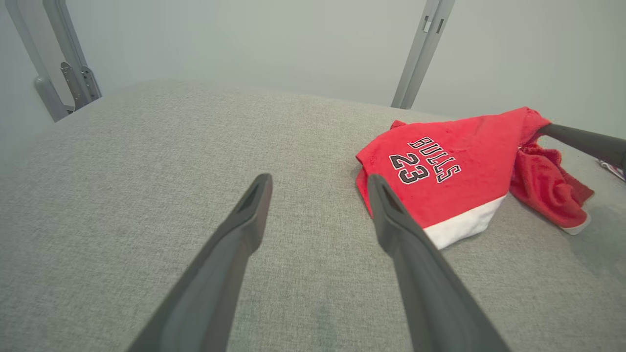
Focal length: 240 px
Query: Estimate the distance between the camera and the garment located at (440, 170).
(a) 0.131 m
(b) 0.349 m
(c) 0.214 m
Result: c
Query: How much further from the lens than pixel (331, 312) is pixel (428, 69)?
(a) 0.475 m
(b) 0.287 m
Result: a
Query: nearer the camera? pixel (482, 35) or pixel (349, 314)
(a) pixel (482, 35)
(b) pixel (349, 314)
Result: b
